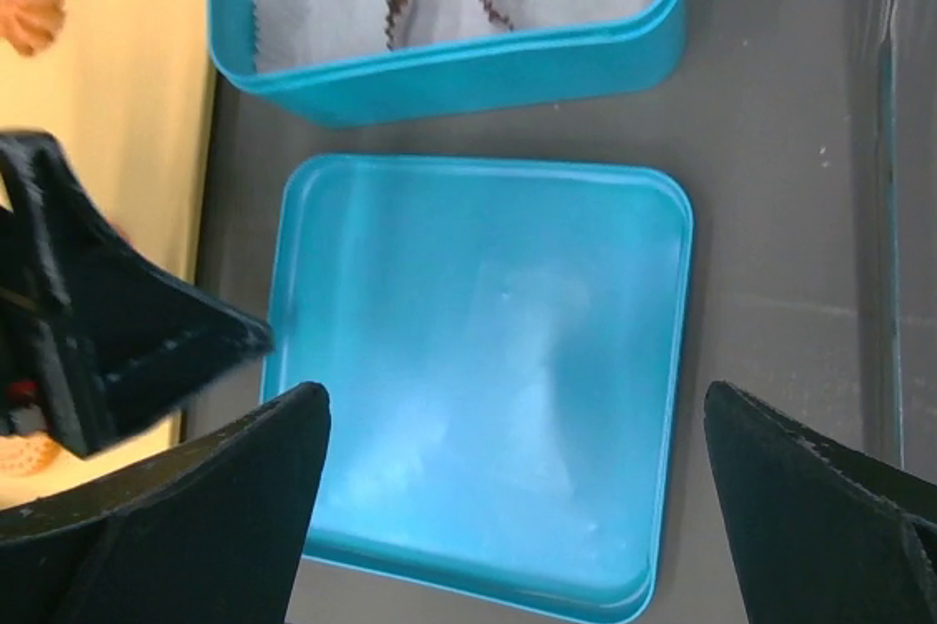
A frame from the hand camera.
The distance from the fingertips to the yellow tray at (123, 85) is 311 mm.
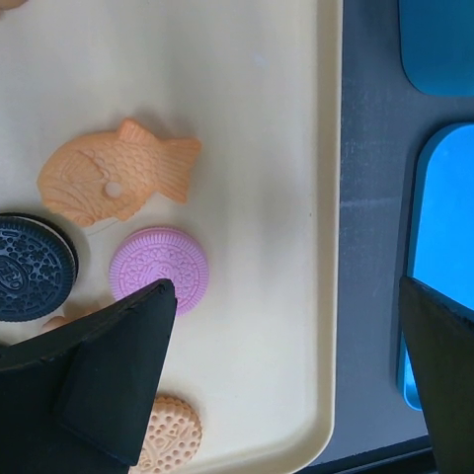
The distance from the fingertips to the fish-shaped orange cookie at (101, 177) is 82 mm.
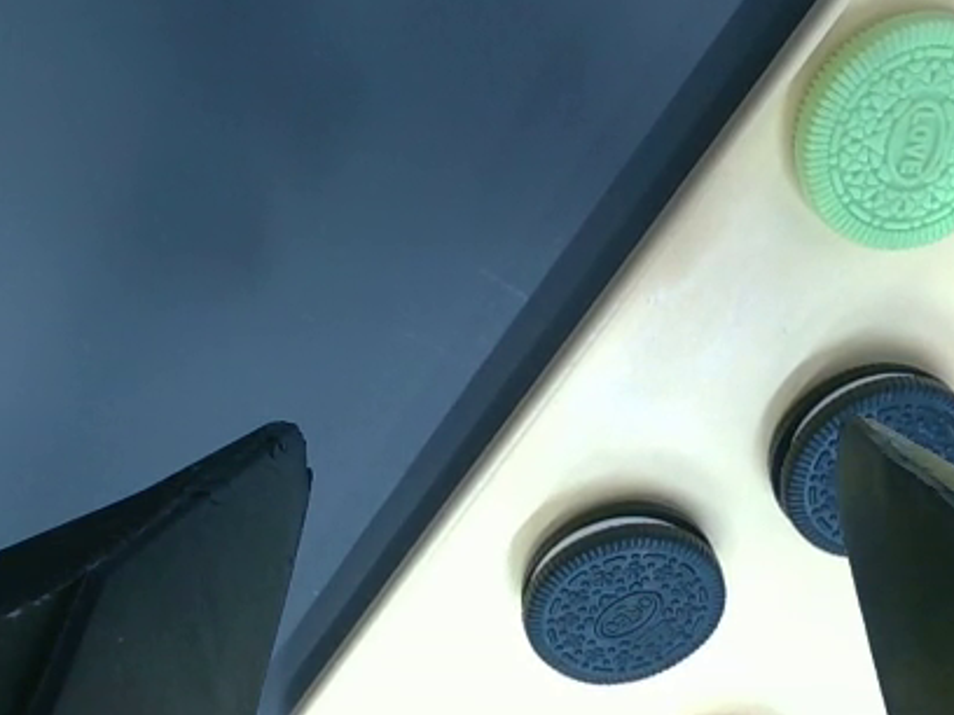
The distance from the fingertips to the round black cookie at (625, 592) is 67 mm.
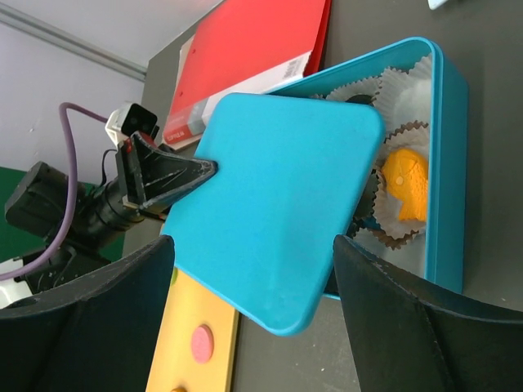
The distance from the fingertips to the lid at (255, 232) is 116 mm.
